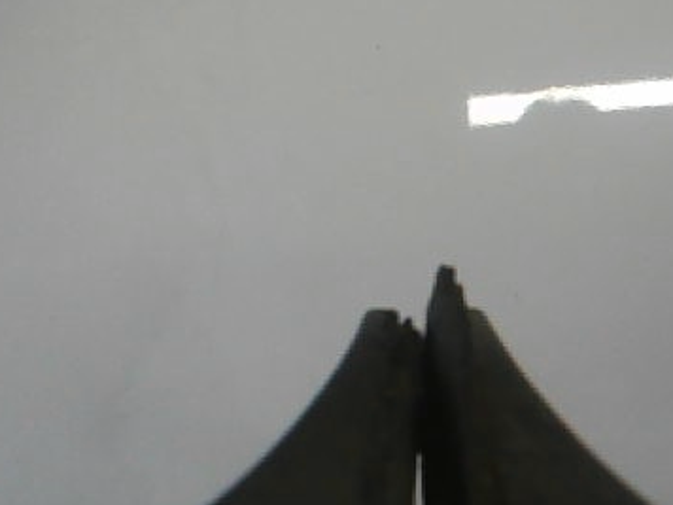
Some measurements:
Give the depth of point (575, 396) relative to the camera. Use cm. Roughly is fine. Looks like 41 cm.
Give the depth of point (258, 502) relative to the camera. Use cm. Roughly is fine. Looks like 8 cm.
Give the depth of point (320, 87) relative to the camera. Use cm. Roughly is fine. Looks like 41 cm.
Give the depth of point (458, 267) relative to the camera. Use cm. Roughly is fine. Looks like 41 cm.
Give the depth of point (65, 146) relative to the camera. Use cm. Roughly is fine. Looks like 42 cm.
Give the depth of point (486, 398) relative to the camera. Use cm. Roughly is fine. Looks like 10 cm.
